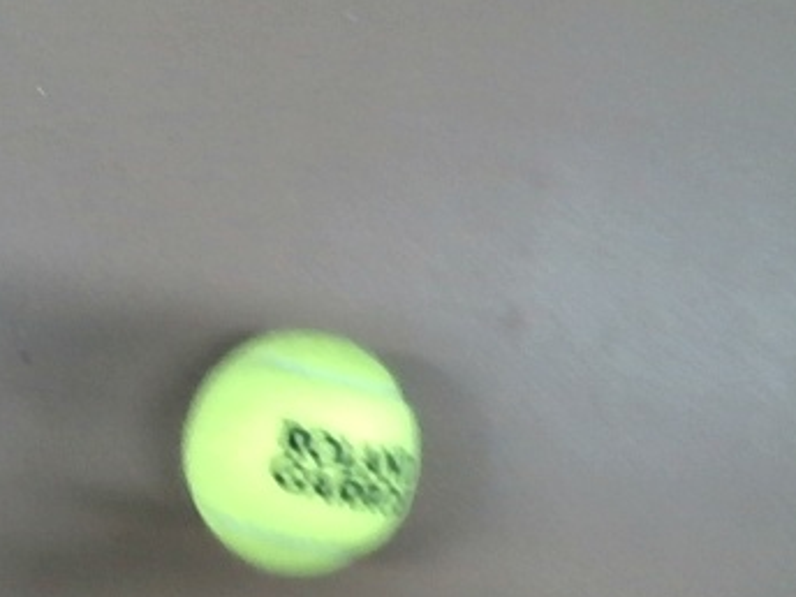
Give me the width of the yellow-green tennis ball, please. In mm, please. Around 65 millimetres, I'd say.
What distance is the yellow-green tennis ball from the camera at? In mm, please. Roughly 230 millimetres.
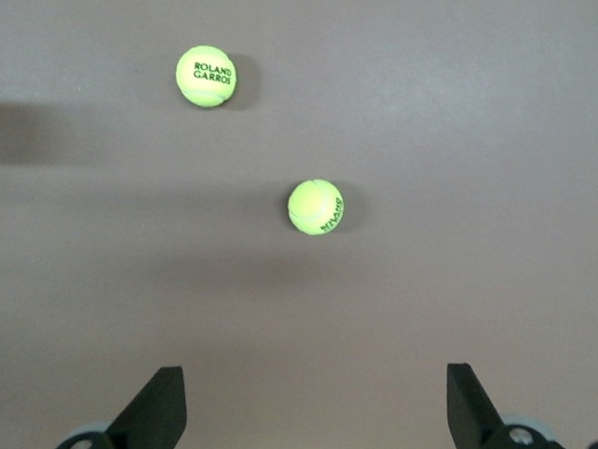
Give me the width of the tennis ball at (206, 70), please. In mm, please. Around 66 millimetres, I'd say.
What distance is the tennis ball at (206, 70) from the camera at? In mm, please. Roughly 495 millimetres.
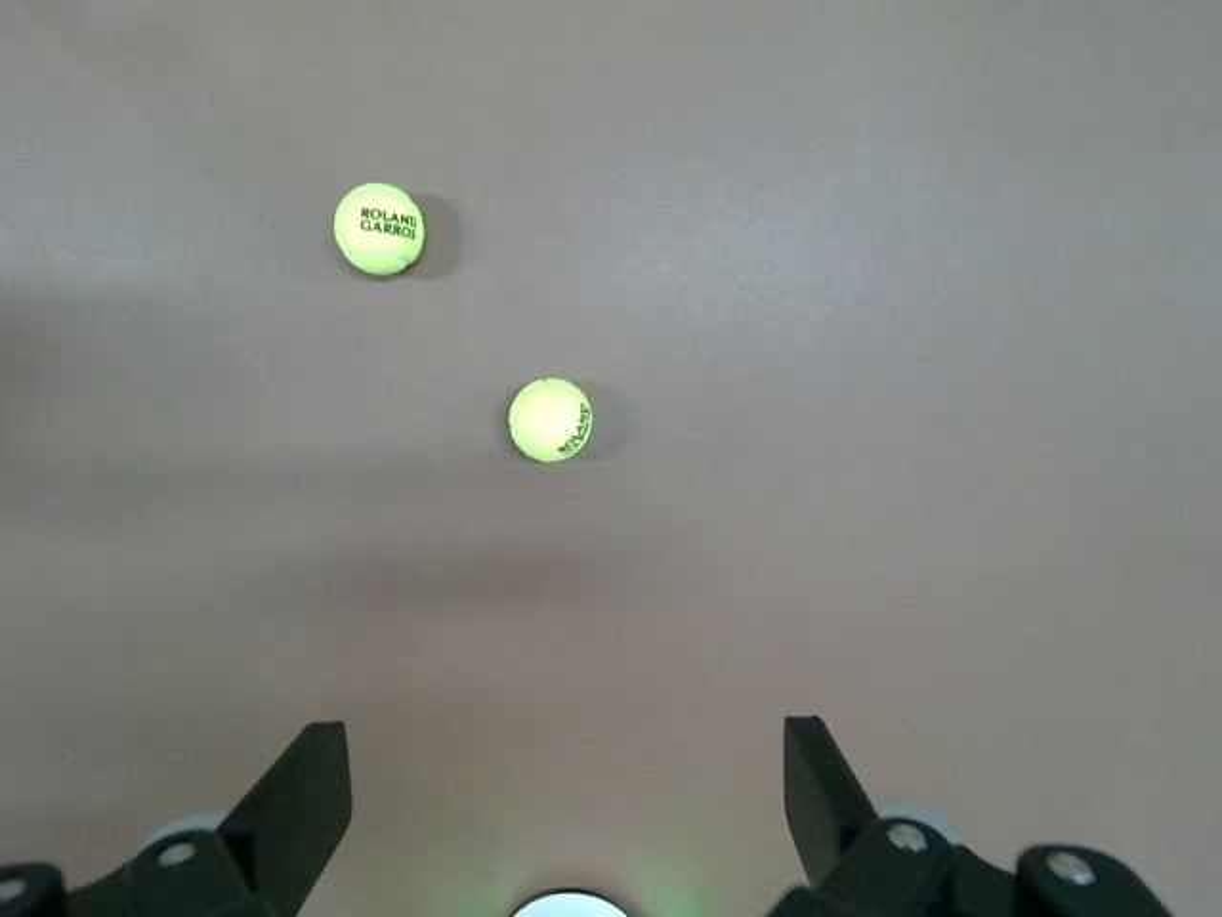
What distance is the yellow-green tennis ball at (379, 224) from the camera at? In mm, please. Roughly 553 millimetres.
